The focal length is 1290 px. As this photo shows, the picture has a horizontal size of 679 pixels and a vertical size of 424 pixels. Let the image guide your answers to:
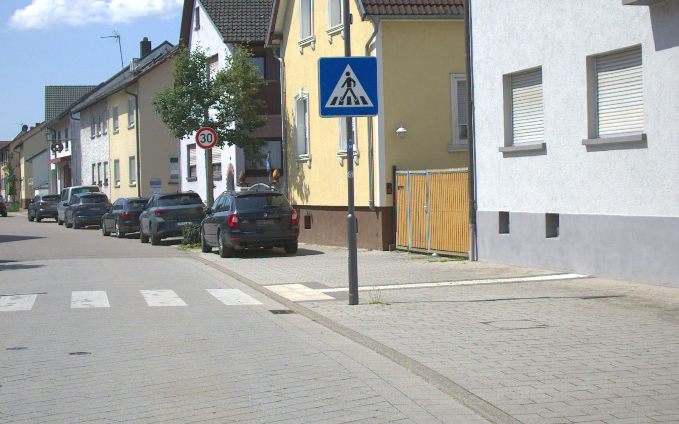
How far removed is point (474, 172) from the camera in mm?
28794

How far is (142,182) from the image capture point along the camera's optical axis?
62219 mm

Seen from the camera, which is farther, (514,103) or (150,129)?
(150,129)

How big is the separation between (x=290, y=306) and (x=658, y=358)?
7004 millimetres

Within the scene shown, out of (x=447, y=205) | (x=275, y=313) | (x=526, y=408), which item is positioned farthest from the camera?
(x=447, y=205)

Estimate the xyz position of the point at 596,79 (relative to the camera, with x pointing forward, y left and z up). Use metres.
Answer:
(19.23, -3.83, 1.97)

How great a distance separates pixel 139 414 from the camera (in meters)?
8.60

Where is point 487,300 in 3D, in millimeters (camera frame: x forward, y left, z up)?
(16497, -1895, -1122)

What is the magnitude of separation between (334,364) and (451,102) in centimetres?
1823

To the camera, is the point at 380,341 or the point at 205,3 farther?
the point at 205,3

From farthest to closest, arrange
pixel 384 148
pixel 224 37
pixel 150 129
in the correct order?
1. pixel 150 129
2. pixel 224 37
3. pixel 384 148

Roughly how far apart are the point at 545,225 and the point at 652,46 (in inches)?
178

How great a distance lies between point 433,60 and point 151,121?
32.5 meters

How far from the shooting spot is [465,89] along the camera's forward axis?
1131 inches

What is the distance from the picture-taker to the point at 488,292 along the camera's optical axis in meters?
17.6

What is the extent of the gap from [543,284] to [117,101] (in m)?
53.6

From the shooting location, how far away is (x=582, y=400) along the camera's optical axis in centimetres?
890

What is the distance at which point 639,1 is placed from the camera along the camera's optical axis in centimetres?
1682

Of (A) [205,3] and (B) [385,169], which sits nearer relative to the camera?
(B) [385,169]

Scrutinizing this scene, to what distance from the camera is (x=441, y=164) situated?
2864 cm

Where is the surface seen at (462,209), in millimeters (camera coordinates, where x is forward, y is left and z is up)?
(25424, -2416, 42)

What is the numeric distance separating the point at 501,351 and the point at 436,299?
17.8 ft

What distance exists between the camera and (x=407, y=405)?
8.98 meters
